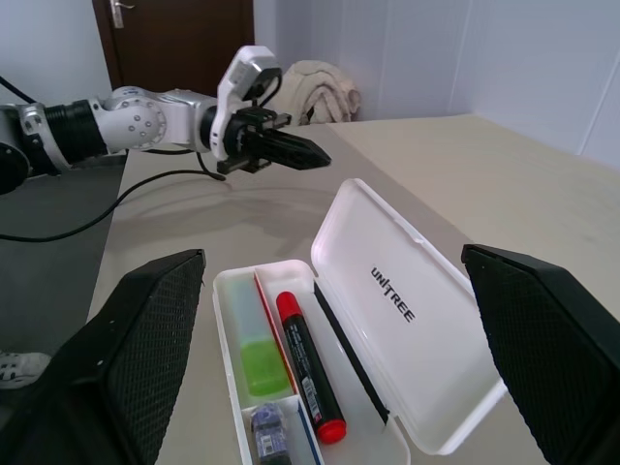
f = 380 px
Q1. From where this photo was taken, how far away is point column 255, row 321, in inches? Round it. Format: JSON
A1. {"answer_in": 11}

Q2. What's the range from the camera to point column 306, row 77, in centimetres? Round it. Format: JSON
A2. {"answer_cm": 121}

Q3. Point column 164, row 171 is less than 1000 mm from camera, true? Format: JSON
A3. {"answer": true}

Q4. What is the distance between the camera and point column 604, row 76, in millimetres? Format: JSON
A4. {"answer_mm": 637}

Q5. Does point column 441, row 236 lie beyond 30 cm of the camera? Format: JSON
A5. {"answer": true}

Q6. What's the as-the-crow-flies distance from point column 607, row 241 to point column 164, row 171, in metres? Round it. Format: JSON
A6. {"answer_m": 0.56}

